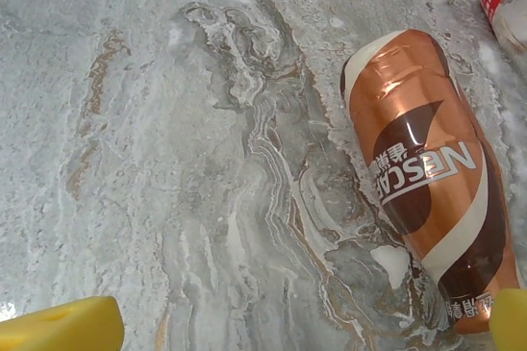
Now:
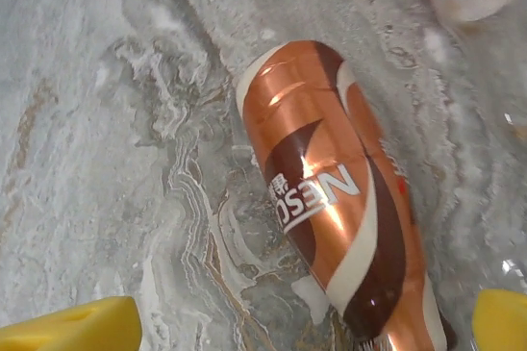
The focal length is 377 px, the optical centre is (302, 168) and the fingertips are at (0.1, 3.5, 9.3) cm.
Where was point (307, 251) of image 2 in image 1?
[414, 216]
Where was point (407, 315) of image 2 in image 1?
[505, 277]
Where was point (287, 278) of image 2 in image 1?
[366, 245]
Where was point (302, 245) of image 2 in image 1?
[409, 210]
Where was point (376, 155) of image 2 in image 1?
[483, 139]
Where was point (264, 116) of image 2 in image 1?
[382, 91]
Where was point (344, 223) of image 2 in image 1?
[463, 191]
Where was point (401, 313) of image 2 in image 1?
[499, 276]
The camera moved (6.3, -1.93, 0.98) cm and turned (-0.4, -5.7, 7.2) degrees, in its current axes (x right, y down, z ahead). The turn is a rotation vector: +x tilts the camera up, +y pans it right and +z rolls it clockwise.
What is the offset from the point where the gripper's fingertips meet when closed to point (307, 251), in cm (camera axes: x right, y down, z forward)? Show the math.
Same point in image 1: (414, 216)
Lens distortion: small
Corrected for the turn = (414, 216) rotated by (0.4, 5.7, -7.2) degrees = (461, 198)
Disparity in x = 461 - 307 = 154 px
Pixels from centre = 461 - 302 = 159 px
Depth = (focal length × move right - pixels from centre × move ahead) / disparity = (377 × 6.3 - 159 × 0.98) / 154 = (2375.1 - 155.82) / 154 = 2219.28 / 154 = 14.4 cm
Right of the camera = (x - centre x) × depth / focal length = (307 - 302) × 14.4 / 377 = 0.2 cm
Down from the camera = (y - centre y) × depth / focal length = (251 - 168) × 14.4 / 377 = 3.2 cm
From the fingertips = (right, down, depth) - fingertips = (0.2, 3.2, 14.4) - (0.1, 3.5, 9.3) = (0.1, -0.3, 5.1) cm
Is that point where the fingertips would close? no
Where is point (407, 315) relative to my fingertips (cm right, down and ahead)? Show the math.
Same point in image 1: (505, 277)
Lens distortion: small
Corrected for the turn = (505, 277) rotated by (0.4, 5.7, -7.2) degrees = (569, 251)
Disparity in x = 569 - 407 = 162 px
Pixels from centre = 569 - 302 = 267 px
Depth = (focal length × move right - pixels from centre × move ahead) / disparity = (377 × 6.3 - 267 × 0.98) / 162 = (2375.1 - 261.66) / 162 = 2113.44 / 162 = 13.0 cm
Right of the camera = (x - centre x) × depth / focal length = (407 - 302) × 13.0 / 377 = 3.6 cm
Down from the camera = (y - centre y) × depth / focal length = (315 - 168) × 13.0 / 377 = 5.1 cm
From the fingertips = (right, down, depth) - fingertips = (3.6, 5.1, 13.0) - (0.1, 3.5, 9.3) = (3.5, 1.6, 3.7) cm
Is that point where the fingertips would close? no
